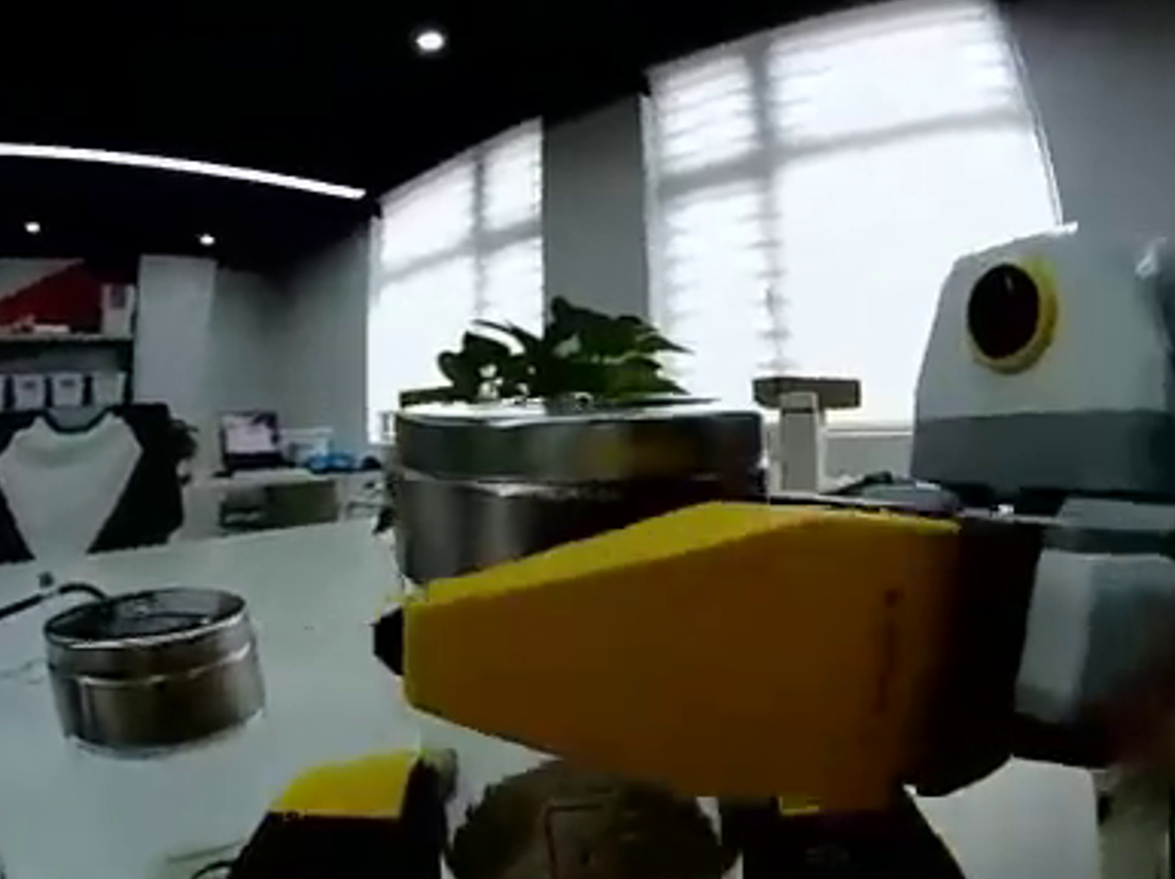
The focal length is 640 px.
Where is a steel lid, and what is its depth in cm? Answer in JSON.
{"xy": [674, 436], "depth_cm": 7.0}
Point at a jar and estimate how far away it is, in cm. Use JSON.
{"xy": [592, 874], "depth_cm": 8.0}
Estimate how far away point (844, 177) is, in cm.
215.1
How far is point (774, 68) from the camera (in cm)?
225.7
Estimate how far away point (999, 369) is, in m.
0.124
